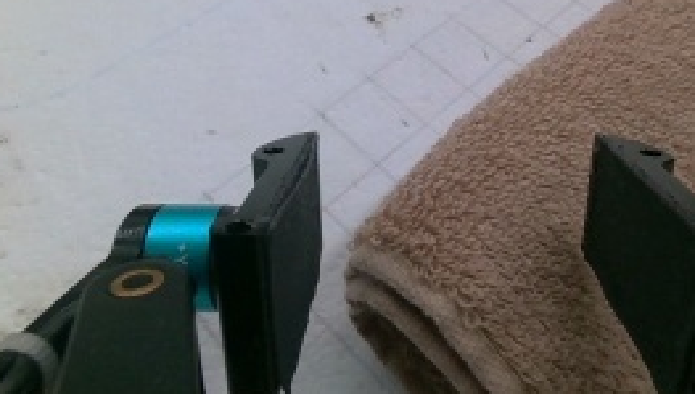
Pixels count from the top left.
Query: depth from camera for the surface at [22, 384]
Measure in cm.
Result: 6.7cm
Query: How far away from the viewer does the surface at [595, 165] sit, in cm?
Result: 9.2cm
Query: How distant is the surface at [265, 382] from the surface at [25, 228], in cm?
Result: 10.0cm
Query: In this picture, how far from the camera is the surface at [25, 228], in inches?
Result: 5.9in
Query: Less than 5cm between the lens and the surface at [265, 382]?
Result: no
